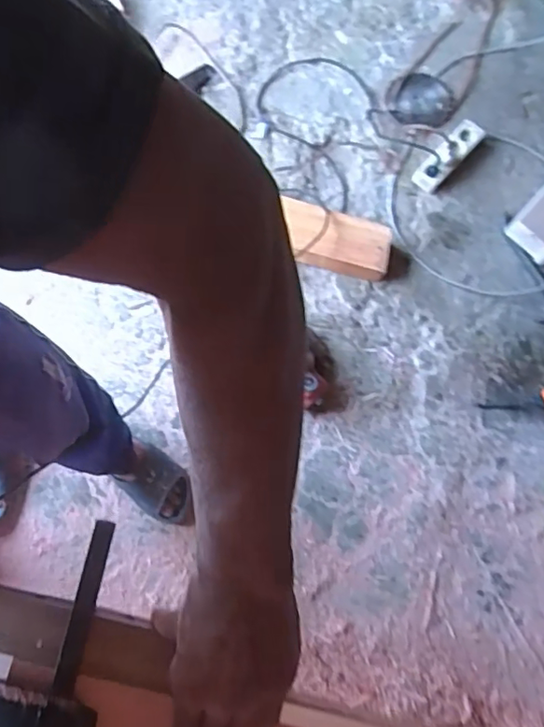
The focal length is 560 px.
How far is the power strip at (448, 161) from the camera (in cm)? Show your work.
Opposite edges: (476, 124), (418, 187)
Actual size ~ 21.2 cm
Size in pixels = sqrt((476 - 418)**2 + (187 - 124)**2) = 86 px
Depth = focal length * actual size / size in pixels = 560 * 21.2 / 86 = 138.0 cm
